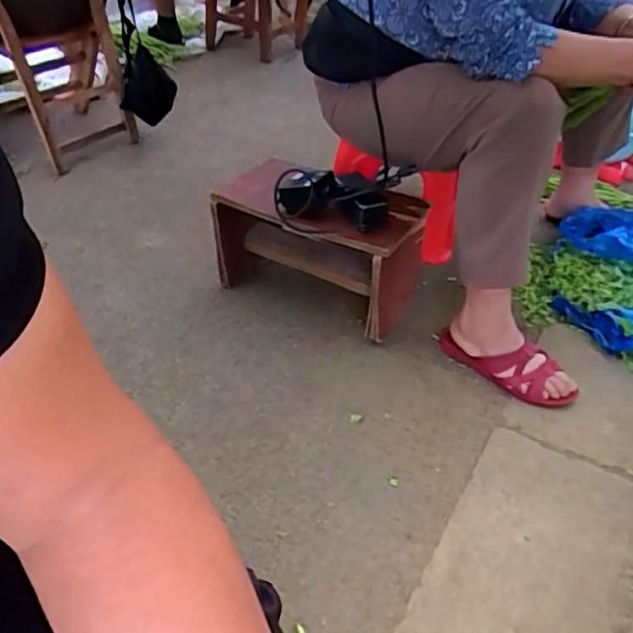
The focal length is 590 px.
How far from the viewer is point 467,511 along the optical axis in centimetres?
84.5

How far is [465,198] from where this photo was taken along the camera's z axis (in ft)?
2.905

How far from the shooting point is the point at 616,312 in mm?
1094

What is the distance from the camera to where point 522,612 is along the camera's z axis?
744 mm

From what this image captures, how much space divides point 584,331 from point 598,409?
0.586 ft

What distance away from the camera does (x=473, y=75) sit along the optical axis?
32.73 inches

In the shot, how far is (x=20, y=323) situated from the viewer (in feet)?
0.748

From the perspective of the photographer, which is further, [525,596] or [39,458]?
[525,596]

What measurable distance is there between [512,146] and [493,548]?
54.5cm

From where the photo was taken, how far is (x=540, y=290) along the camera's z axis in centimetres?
118.9

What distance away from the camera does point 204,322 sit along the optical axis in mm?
1143

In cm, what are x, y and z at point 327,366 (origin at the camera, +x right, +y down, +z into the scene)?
(2.0, 8.8, 105.0)

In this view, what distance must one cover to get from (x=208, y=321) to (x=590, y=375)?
70.6 centimetres

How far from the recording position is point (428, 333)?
43.01 inches

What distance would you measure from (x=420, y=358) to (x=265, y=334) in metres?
0.290

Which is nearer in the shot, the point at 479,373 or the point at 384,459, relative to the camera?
the point at 384,459

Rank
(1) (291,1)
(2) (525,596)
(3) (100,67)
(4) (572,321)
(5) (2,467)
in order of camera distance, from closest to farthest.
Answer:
1. (5) (2,467)
2. (2) (525,596)
3. (4) (572,321)
4. (3) (100,67)
5. (1) (291,1)

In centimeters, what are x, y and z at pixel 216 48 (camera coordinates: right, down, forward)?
(-43.7, -117.2, 258.4)

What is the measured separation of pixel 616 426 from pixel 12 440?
957mm

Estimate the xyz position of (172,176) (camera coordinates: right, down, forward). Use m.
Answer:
(-0.383, -0.372, 1.573)

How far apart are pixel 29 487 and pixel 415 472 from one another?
71.2 cm

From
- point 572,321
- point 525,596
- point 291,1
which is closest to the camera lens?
point 525,596

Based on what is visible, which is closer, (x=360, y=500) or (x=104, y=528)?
(x=104, y=528)
